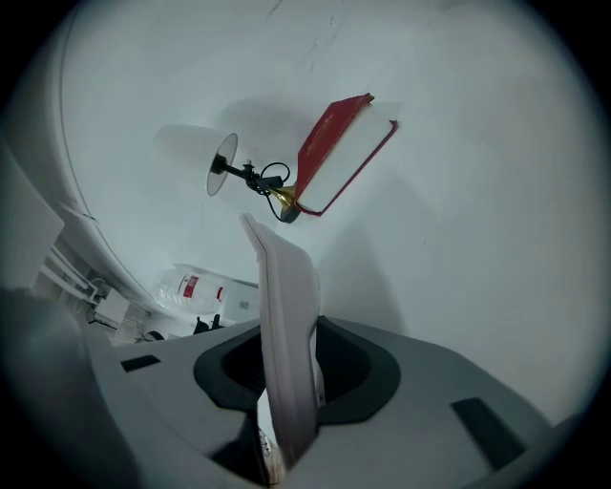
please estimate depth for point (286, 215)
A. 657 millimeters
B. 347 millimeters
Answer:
B.
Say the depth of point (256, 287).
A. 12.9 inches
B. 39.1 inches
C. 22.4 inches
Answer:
B.
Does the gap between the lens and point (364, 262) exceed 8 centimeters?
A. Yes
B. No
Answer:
A.
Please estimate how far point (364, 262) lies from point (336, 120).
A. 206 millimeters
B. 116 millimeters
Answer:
A.
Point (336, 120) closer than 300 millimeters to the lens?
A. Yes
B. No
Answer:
A.
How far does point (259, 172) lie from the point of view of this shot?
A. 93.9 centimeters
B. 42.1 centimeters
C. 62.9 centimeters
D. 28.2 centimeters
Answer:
B.
